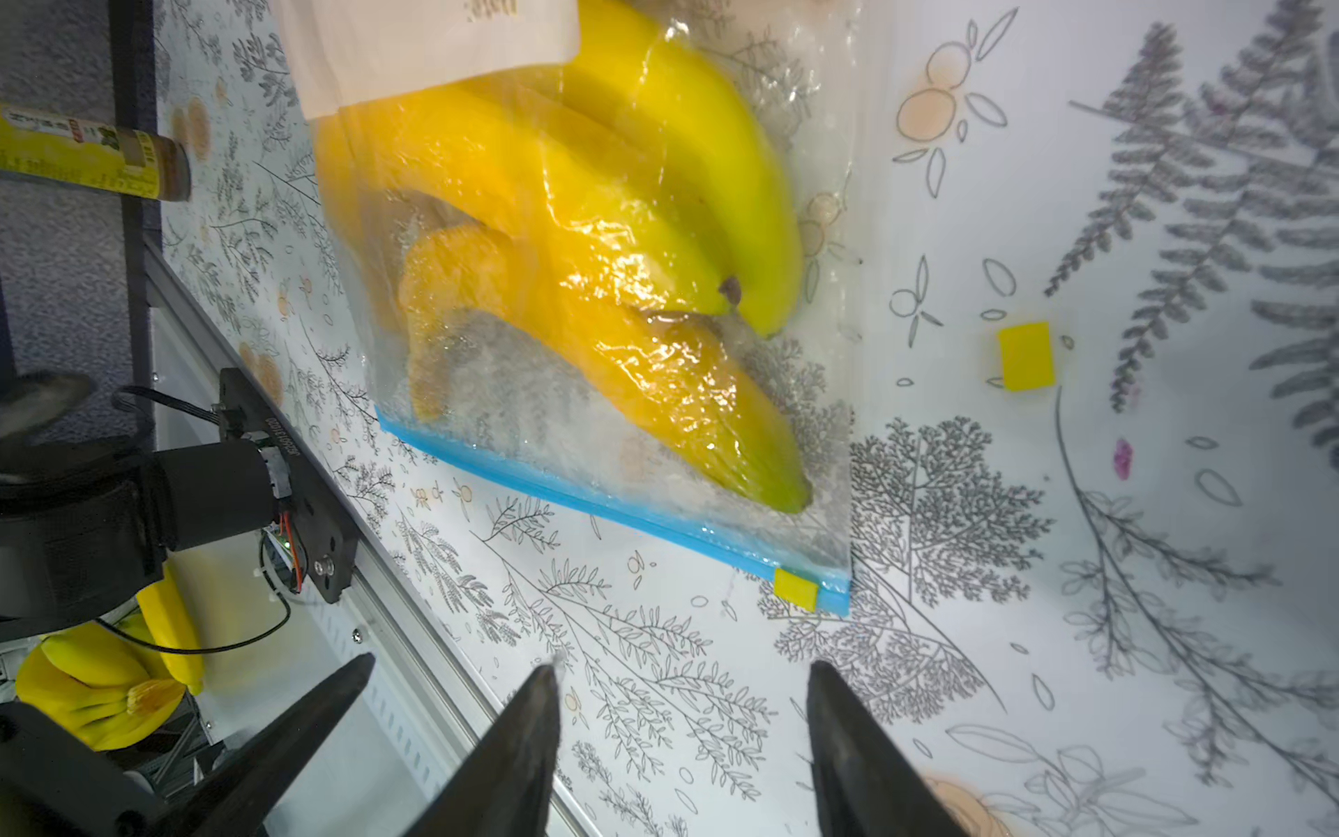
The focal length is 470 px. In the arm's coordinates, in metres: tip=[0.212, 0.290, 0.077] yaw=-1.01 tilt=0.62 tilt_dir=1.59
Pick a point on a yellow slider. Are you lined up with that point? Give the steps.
Yellow slider: pixel (796, 589)
Where the gripper would land if lowered straight down: (779, 571)
Offset right in the picture: about 0.006 m
Offset up in the picture: about -0.004 m
Picture right, in the arm's axes = (cos(yaw), sin(yaw)) = (cos(-1.01), sin(-1.01)) = (0.532, -0.847)
Picture up, in the arm's axes = (-sin(yaw), cos(yaw)) = (0.847, 0.532)
Move = offset right * picture right + offset up * picture up = 0.006 * (0.532, -0.847) + (-0.004) * (0.847, 0.532) = (0.000, -0.007) m
Goal = tip + move = (0.212, 0.290) + (0.000, -0.007) = (0.212, 0.283) m
Length of the move = sqrt(0.000^2 + (-0.007)^2) = 0.007 m
Lined up (within 0.02 m)? 0.007 < 0.02, so yes
